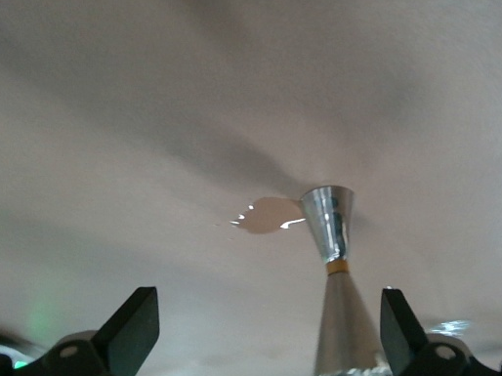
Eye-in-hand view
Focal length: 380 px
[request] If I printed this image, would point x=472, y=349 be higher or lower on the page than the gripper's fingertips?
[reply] Lower.
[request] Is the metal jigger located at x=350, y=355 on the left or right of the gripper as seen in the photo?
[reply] Right.
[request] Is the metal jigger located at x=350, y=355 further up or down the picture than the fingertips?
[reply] Down.
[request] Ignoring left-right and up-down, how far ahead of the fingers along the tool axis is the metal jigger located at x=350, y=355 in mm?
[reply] 28 millimetres.
